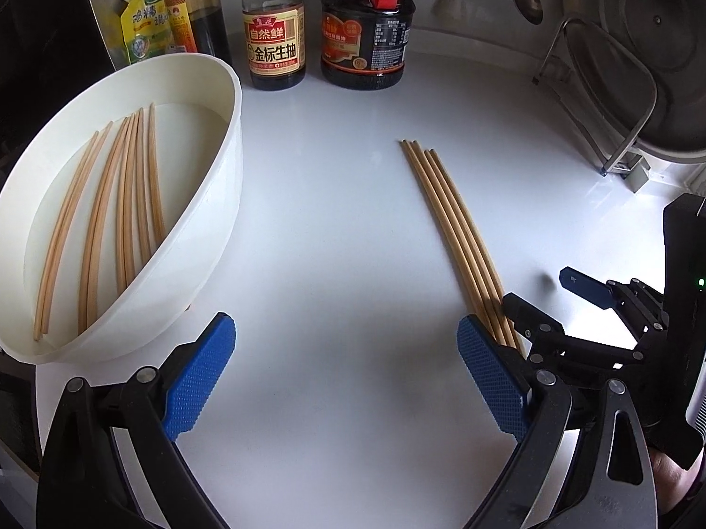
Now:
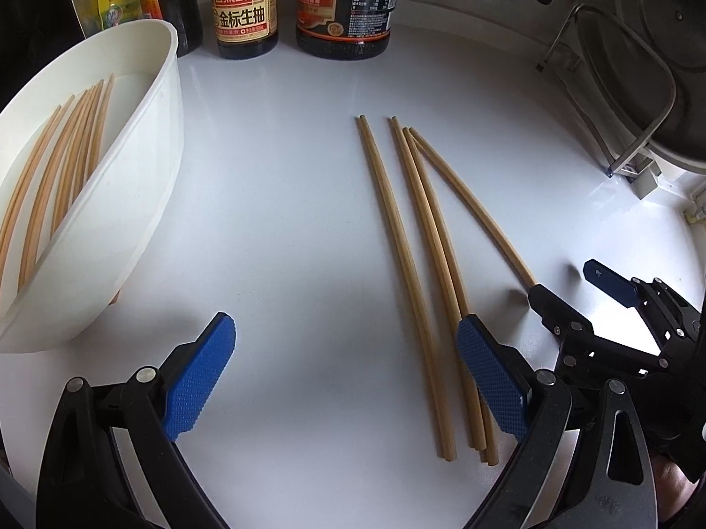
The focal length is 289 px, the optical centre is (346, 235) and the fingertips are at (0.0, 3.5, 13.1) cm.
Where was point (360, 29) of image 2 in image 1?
[381, 63]
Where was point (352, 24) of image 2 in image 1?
[374, 58]
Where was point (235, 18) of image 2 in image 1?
[270, 54]
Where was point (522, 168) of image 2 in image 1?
[522, 177]
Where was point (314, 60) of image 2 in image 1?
[339, 90]
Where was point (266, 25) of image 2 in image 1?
[297, 59]
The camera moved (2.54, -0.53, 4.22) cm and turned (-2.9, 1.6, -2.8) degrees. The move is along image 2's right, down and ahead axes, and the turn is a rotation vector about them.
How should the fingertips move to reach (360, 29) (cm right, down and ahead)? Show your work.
Match in image 1: (381, 63)
Lens distortion: too large to triangulate
Depth ~ 21.9 cm
Right of the camera ~ 1.3 cm
Down from the camera ~ -19.3 cm
Offset = (right, down, depth) - fingertips = (1.3, -19.3, 21.9) - (0.0, 3.5, 13.1) = (1.3, -22.8, 8.8) cm
Would the fingertips close on that exact spot? no
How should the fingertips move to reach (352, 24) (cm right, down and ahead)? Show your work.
Match in image 1: (374, 58)
Lens distortion: too large to triangulate
Depth ~ 21.2 cm
Right of the camera ~ 0.5 cm
Down from the camera ~ -19.4 cm
Offset = (right, down, depth) - fingertips = (0.5, -19.4, 21.2) - (0.0, 3.5, 13.1) = (0.5, -22.9, 8.1) cm
Would the fingertips close on that exact spot? no
